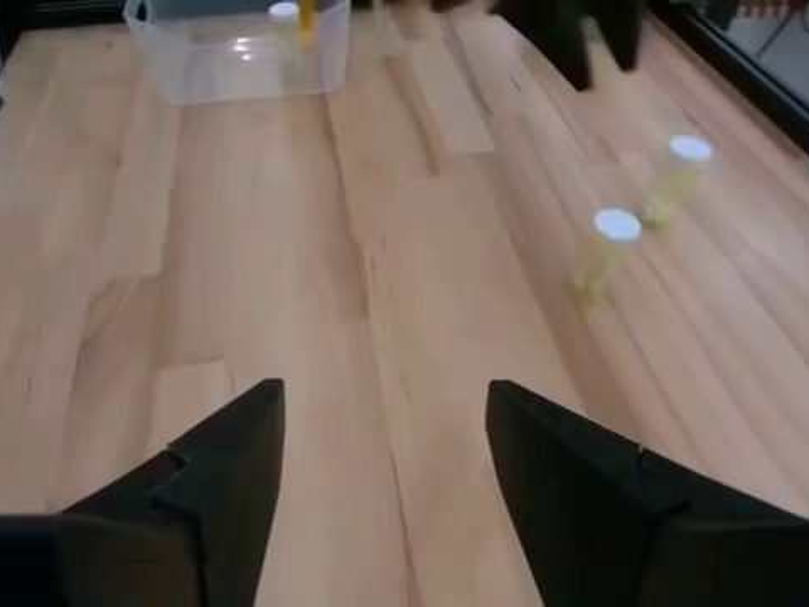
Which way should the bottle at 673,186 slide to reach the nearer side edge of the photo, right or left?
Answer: right
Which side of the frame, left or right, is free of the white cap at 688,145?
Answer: left
